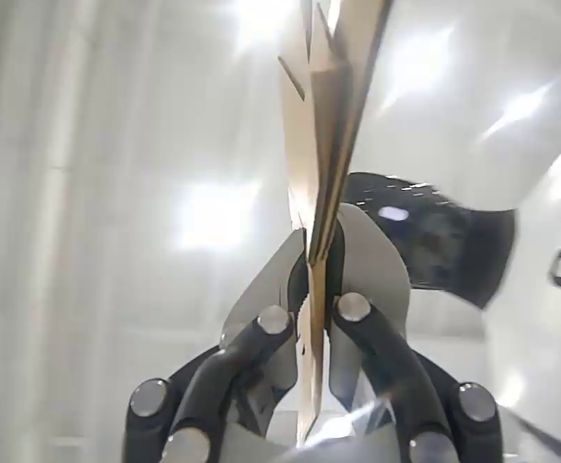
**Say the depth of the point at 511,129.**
Roughly 12.0 feet

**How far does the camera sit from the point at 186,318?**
Roughly 12.8 feet

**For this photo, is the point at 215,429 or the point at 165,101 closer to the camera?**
The point at 215,429

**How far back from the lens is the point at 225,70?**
Roughly 12.0 feet

